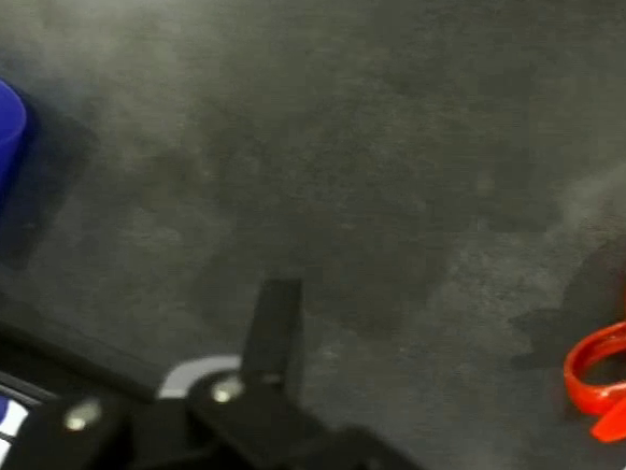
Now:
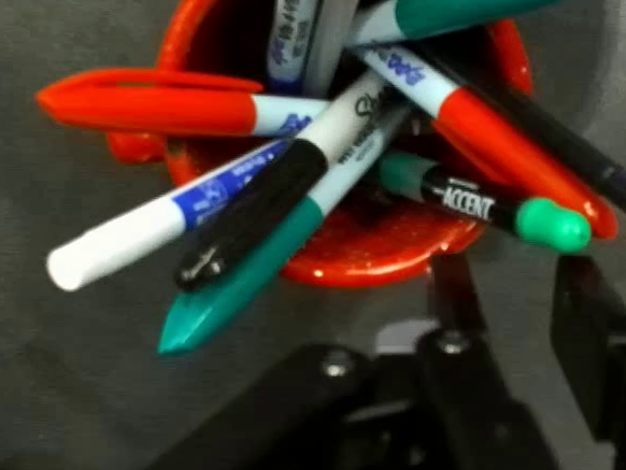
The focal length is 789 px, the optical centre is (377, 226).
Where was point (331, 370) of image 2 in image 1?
on the gripper
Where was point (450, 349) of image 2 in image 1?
on the gripper
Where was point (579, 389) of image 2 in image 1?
on the gripper
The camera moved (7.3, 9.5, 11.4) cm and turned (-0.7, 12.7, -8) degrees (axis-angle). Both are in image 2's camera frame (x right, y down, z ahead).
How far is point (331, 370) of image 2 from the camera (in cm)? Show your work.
Same point in image 1: it moves with the camera, so can't triangulate
Estimated depth ≈ 11.6 cm
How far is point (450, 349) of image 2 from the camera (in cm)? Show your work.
Same point in image 1: it moves with the camera, so can't triangulate
Estimated depth ≈ 12.4 cm
